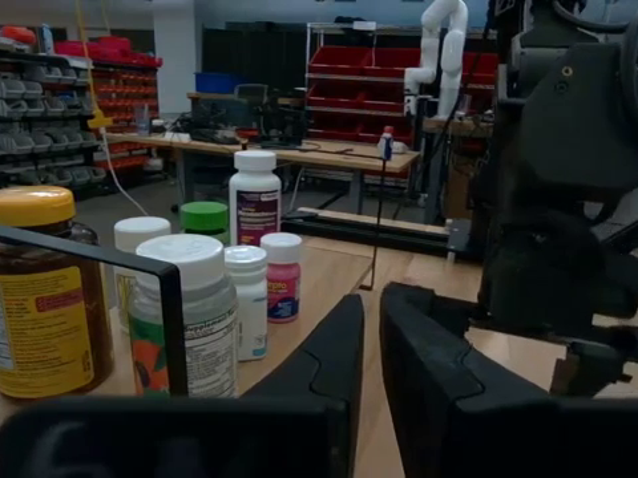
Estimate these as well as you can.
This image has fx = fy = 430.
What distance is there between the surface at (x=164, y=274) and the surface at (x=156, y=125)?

That's roughly 2898 millimeters.

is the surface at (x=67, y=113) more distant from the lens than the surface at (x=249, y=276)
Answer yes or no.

yes

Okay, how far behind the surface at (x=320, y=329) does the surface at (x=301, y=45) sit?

Approximately 4096 millimeters.

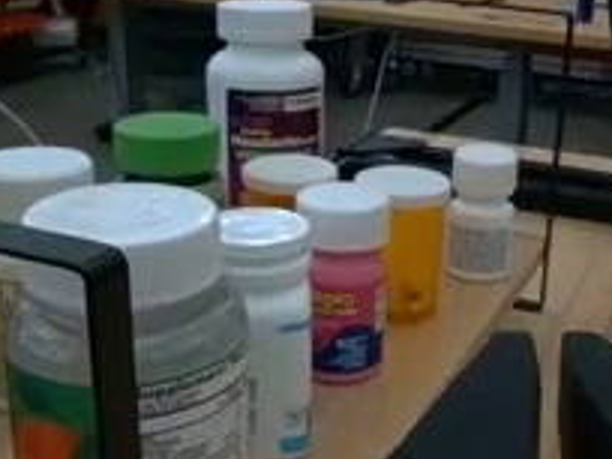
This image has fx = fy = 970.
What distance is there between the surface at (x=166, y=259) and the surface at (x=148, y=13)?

That's roughly 2770 millimeters.

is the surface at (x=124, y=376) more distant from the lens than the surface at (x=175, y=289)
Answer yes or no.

no

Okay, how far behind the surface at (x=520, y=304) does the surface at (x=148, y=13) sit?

Approximately 2324 millimeters.

